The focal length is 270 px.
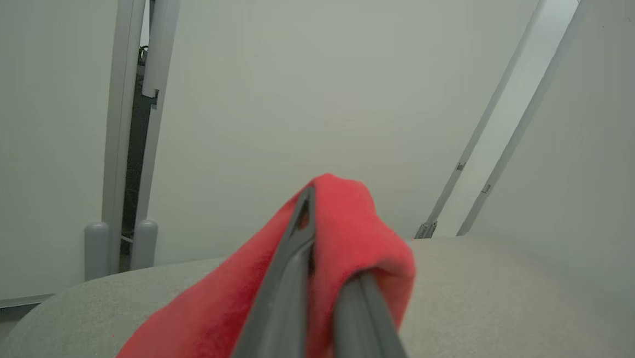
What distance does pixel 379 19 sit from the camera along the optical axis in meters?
0.580

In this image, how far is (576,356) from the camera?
0.344 metres

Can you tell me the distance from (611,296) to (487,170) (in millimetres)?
502

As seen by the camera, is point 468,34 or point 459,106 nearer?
point 468,34

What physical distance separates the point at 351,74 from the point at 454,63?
37.8cm

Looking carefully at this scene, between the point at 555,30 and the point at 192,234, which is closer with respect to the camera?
the point at 192,234

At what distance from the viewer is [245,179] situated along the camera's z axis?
0.594m

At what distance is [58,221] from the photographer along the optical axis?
0.439m

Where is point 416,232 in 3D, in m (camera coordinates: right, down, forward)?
(0.420, 0.232, 1.130)

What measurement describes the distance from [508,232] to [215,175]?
3.061 feet

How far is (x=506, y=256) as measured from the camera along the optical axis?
2.055 ft

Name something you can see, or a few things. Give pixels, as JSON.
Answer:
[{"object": "plain red garment", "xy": [357, 221]}]

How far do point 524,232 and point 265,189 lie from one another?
0.827 meters

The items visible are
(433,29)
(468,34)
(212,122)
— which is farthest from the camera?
(468,34)

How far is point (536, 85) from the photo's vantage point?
2.784ft

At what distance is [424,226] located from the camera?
114.6cm

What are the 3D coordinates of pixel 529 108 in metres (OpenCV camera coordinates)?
(0.709, -0.237, 0.862)

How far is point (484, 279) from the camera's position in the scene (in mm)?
475
